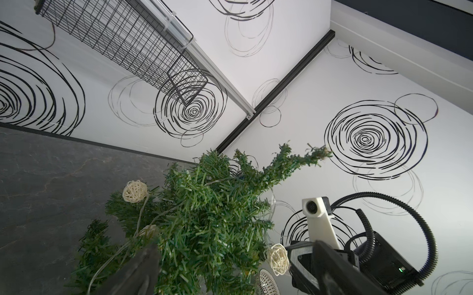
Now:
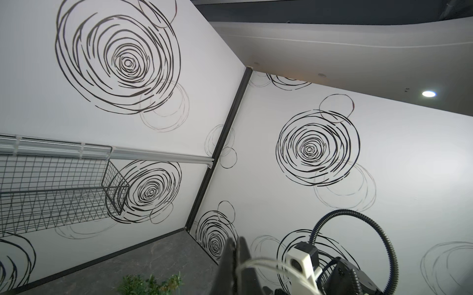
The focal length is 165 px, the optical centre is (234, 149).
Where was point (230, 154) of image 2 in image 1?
[274, 114]
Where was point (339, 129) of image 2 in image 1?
[407, 131]
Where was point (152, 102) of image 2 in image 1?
[242, 11]
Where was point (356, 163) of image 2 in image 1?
[411, 170]
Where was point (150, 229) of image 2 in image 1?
[176, 149]
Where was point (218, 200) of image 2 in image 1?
[244, 153]
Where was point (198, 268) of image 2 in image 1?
hidden
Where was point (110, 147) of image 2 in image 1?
[191, 35]
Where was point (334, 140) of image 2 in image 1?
[397, 140]
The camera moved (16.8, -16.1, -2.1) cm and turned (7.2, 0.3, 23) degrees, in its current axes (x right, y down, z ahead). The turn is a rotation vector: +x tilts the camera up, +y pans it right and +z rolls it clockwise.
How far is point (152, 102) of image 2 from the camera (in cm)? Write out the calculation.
In image 1: (242, 11)
Lens distortion: small, but non-square pixels can throw off triangulation
Estimated depth: about 58.8 cm
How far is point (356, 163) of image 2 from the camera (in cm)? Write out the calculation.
In image 1: (411, 170)
Lens distortion: small
With the camera's turn undone = (411, 170) rotated by (-7.2, -0.3, -23) degrees = (407, 120)
Disparity in x = 407 - 356 = 51 px
Pixels from centre = 407 - 234 = 173 px
Depth = (focal length * move right - pixels from centre * move ahead) / disparity = (165 * 16.8 - 173 * (-2.1)) / 51 = (2772 - (-363.3)) / 51 = 3135.3 / 51 = 61.5 cm
